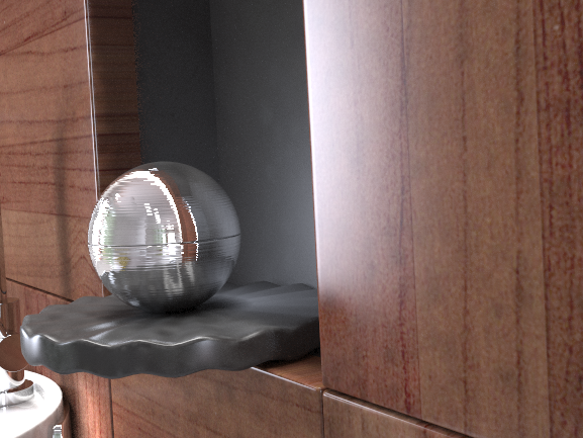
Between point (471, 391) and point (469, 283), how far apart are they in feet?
0.15

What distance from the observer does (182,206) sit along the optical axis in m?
0.57

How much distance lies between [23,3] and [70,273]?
273 mm

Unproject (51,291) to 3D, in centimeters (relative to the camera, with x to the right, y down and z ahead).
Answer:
(-23, 7, 87)

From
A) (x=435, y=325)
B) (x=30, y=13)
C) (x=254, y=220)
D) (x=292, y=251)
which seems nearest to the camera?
(x=435, y=325)

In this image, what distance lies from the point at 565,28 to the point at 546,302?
103 mm

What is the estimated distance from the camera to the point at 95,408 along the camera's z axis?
787mm

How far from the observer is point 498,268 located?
0.36 m

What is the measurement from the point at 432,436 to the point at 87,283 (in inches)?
17.5

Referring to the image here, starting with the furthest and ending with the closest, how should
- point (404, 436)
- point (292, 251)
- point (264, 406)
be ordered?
point (292, 251), point (264, 406), point (404, 436)

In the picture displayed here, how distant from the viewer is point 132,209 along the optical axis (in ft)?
1.86

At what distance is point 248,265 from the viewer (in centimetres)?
78

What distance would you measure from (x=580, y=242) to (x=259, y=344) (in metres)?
0.24

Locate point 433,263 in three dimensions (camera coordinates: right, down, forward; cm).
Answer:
(6, 2, 40)

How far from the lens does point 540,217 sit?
34cm

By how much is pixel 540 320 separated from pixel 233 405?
27cm

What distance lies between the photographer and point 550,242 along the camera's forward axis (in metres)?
0.34

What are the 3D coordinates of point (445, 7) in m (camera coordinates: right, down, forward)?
(0.06, -0.09, 0.38)

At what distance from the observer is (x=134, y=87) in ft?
2.48

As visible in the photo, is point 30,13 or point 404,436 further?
point 30,13

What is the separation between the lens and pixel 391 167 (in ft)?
1.36

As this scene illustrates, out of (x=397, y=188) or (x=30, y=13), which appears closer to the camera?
(x=397, y=188)

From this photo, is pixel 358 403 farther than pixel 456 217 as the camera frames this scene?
Yes
